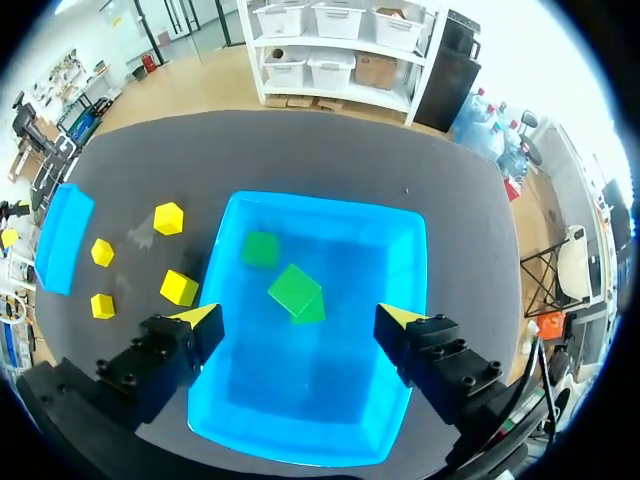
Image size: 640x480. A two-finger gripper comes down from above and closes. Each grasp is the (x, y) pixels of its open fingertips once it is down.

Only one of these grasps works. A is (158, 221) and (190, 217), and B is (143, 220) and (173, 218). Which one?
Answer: A

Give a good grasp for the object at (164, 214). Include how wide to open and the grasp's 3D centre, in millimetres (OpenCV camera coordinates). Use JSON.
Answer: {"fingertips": [[164, 239], [184, 207]], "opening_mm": 52, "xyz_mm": [-178, -14, 242]}

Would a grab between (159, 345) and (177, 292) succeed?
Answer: No

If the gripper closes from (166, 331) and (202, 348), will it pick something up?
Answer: No

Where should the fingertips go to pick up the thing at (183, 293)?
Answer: [[172, 316], [196, 259]]

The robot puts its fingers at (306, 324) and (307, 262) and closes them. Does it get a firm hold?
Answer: Yes

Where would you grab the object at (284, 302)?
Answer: [[275, 274], [321, 312]]

